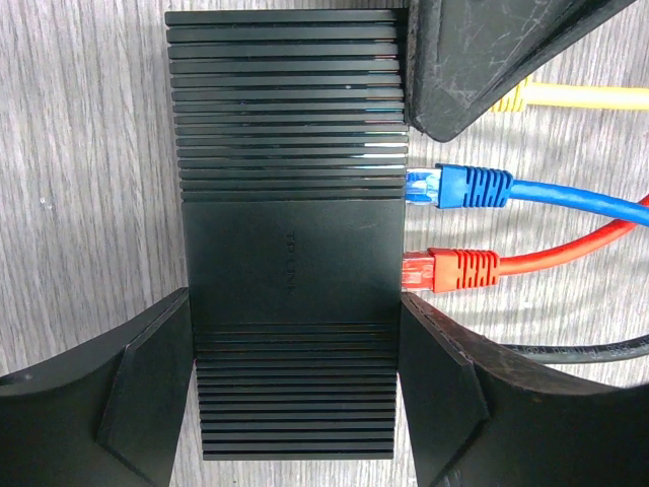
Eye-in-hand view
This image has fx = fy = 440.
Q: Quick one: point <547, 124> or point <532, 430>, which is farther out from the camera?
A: point <547, 124>
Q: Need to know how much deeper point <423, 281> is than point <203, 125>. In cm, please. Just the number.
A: 2.6
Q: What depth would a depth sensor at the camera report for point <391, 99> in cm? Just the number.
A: 11.8
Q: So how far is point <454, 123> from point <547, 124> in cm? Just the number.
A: 7.6
